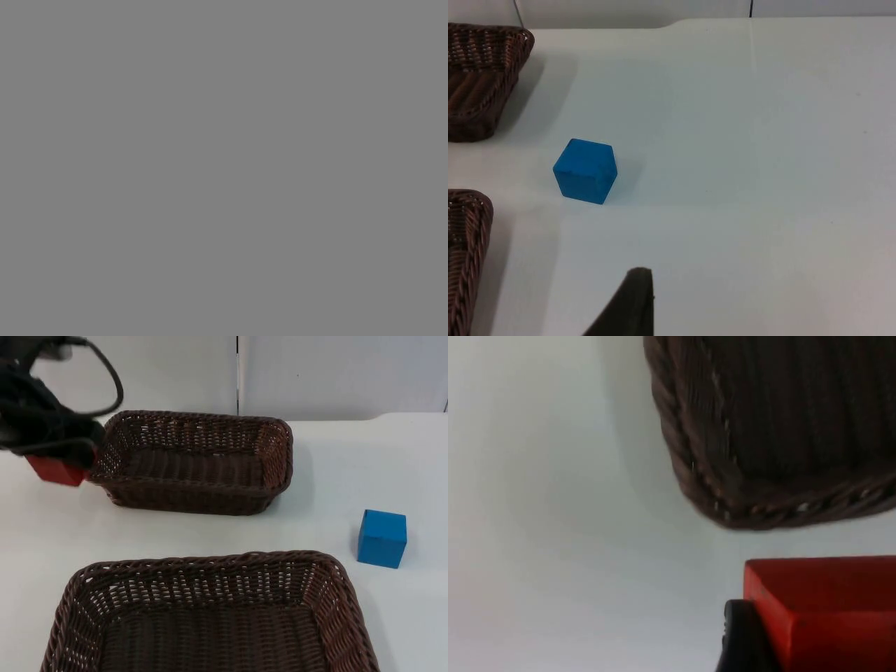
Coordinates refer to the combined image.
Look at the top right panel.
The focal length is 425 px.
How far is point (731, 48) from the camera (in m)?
0.67
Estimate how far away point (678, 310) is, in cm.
39.6
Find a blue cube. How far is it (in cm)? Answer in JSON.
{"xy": [585, 171], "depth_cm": 44.9}
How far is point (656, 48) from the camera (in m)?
0.68
